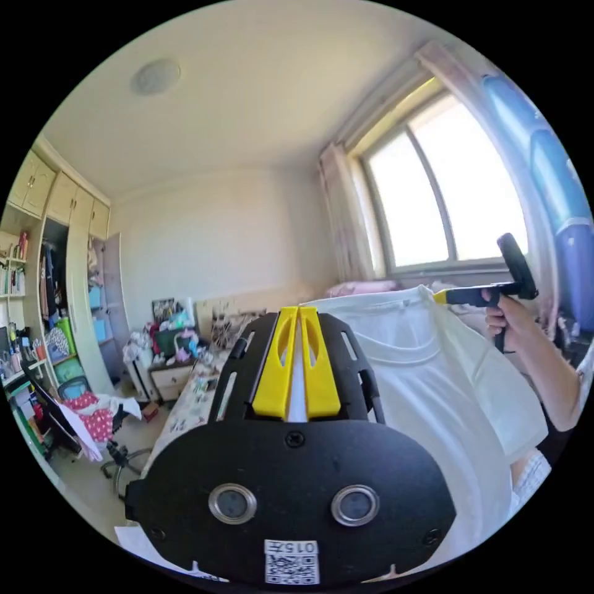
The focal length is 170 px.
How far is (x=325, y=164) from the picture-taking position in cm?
189.1

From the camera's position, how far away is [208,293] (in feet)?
6.829

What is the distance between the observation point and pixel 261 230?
7.379 ft

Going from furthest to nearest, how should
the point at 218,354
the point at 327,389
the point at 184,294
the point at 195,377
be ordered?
1. the point at 184,294
2. the point at 218,354
3. the point at 195,377
4. the point at 327,389

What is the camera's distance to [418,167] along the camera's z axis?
1120 millimetres

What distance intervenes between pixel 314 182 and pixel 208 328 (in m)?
2.696

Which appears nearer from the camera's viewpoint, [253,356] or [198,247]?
[253,356]

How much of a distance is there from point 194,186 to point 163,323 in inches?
76.98

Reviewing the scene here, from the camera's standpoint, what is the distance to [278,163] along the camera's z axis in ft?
6.853

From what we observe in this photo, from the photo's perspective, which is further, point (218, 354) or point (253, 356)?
point (218, 354)

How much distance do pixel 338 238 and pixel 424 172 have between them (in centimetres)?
130.2

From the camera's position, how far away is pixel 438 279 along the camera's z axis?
1.143 m

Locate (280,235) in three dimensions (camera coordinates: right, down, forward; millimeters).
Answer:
(-285, -956, 2335)

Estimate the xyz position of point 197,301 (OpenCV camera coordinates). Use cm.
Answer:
(-133.1, -1.9, 201.0)

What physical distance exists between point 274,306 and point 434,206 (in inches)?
84.53

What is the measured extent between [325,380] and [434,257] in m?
1.847

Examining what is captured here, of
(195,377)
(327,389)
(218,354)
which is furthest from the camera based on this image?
(218,354)

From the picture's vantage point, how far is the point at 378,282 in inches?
61.48

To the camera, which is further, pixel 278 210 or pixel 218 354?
pixel 278 210

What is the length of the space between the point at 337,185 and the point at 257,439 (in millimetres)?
2362

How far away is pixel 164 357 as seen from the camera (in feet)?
5.071

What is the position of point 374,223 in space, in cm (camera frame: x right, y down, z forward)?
(87.9, -95.1, 182.8)

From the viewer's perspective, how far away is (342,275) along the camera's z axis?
89.57 inches
